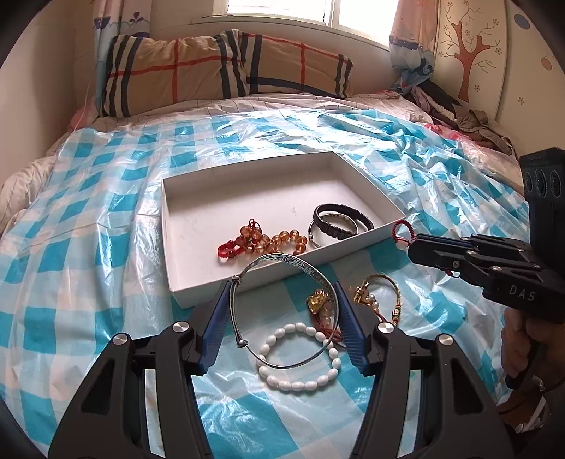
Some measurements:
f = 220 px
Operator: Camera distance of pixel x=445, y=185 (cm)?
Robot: Its depth is about 37.9 cm.
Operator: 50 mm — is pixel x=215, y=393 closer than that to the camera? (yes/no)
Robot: no
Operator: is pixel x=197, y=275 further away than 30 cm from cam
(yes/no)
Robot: no
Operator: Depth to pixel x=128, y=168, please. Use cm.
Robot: It's roughly 36.9 cm from the lens.
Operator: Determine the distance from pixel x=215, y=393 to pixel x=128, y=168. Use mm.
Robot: They're about 450 mm apart.
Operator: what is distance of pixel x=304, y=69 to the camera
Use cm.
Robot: Estimated at 79.9 cm.
